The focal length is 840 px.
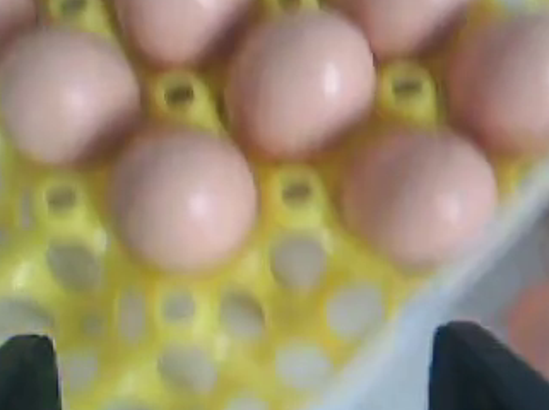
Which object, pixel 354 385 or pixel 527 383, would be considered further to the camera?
pixel 354 385

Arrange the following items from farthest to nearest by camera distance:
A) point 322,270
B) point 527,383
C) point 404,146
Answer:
point 322,270 → point 404,146 → point 527,383

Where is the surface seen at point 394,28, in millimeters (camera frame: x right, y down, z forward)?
(34, -51, 243)

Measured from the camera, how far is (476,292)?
0.281 m

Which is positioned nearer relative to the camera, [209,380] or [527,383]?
[527,383]

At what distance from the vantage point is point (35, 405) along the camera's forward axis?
105 mm

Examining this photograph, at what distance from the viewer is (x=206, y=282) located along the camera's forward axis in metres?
0.236

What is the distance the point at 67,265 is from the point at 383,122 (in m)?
0.102

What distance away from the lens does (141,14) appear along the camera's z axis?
0.240m

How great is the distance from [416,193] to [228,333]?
70 millimetres

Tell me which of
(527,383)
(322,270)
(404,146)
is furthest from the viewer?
(322,270)

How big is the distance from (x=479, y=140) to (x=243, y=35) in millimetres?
76

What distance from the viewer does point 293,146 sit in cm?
23.6

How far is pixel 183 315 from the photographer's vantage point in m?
0.235

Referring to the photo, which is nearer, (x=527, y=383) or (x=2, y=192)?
(x=527, y=383)

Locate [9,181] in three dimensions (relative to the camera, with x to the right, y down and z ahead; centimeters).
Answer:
(-8.0, -0.7, 25.1)

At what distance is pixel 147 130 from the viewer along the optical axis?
0.795 ft

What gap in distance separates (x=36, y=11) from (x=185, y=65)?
0.173 feet

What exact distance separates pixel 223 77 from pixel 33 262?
78 millimetres

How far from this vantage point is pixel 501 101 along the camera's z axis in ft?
0.754

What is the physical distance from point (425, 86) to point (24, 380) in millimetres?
173

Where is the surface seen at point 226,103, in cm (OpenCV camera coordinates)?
(-1.4, -3.0, 24.3)

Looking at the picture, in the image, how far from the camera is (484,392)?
9.8 cm
